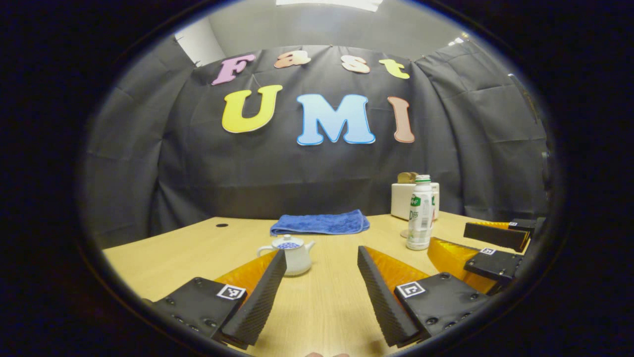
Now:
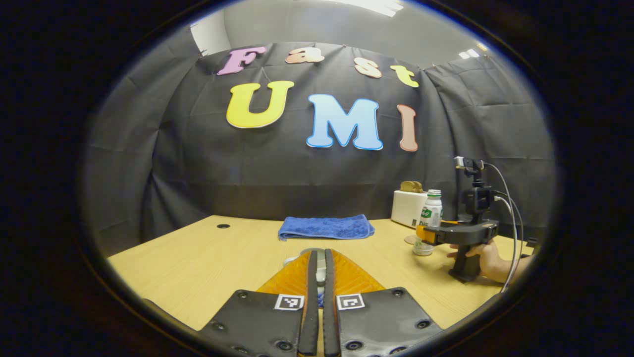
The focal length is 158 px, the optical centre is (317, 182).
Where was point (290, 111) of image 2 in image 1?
[281, 113]
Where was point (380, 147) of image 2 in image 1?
[372, 140]
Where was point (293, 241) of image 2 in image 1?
[284, 236]
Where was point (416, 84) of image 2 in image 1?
[407, 76]
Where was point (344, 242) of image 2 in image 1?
[335, 237]
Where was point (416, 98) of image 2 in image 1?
[409, 90]
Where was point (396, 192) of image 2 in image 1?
[393, 185]
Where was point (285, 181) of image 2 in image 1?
[279, 180]
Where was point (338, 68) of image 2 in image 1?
[325, 68]
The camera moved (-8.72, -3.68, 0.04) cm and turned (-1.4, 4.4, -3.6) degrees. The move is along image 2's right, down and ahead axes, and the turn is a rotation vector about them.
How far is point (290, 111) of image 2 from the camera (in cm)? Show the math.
Same point in image 1: (281, 113)
Lens distortion: too large to triangulate
Depth ≈ 72.8 cm
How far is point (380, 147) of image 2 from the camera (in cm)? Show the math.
Same point in image 1: (372, 140)
Lens distortion: too large to triangulate
Depth ≈ 76.5 cm
